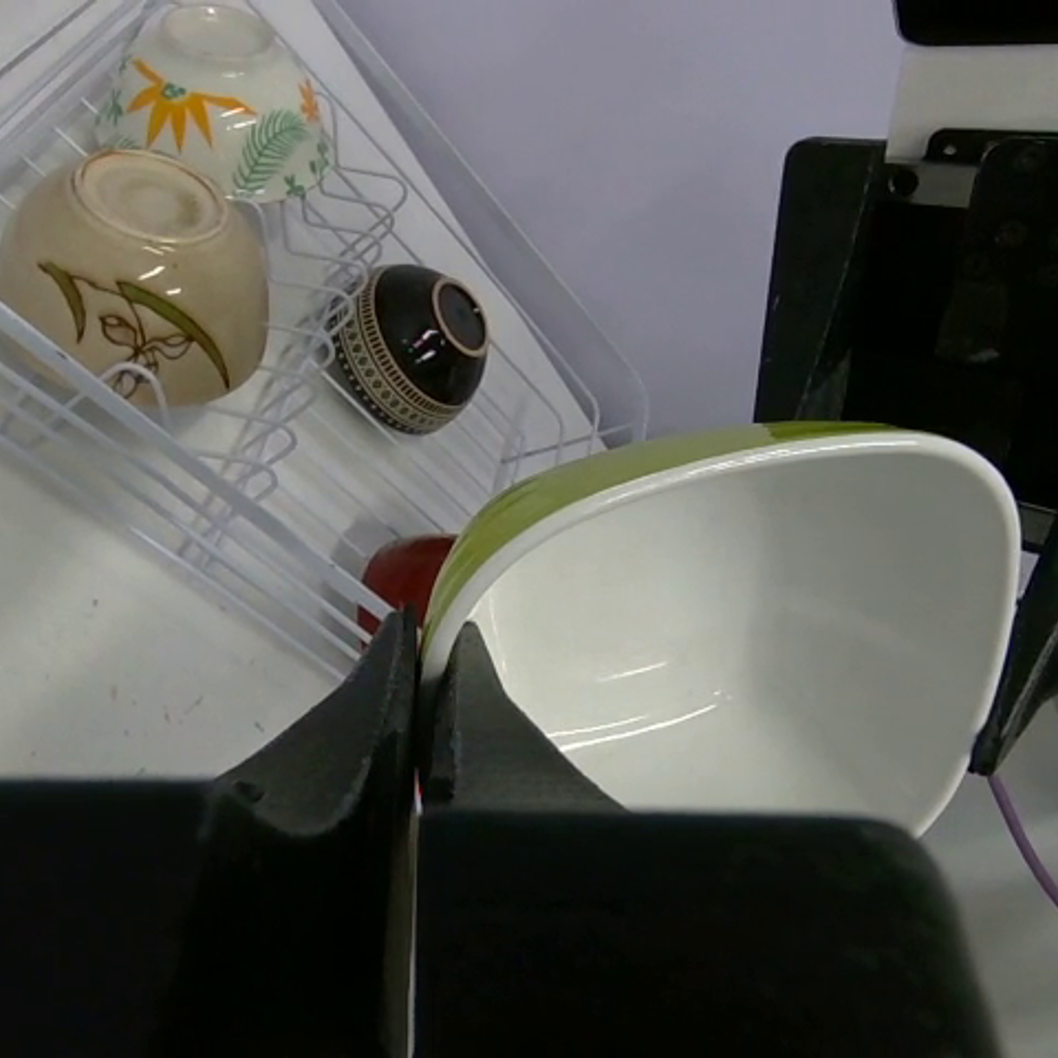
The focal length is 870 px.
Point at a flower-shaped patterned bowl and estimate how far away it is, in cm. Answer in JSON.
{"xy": [208, 93], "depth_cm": 40.2}
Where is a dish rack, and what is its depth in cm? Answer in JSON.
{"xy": [296, 474], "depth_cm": 50.7}
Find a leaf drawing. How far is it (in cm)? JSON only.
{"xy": [283, 131], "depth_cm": 42.4}
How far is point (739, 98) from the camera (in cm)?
63.7
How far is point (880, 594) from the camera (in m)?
0.161
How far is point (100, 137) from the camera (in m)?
0.435
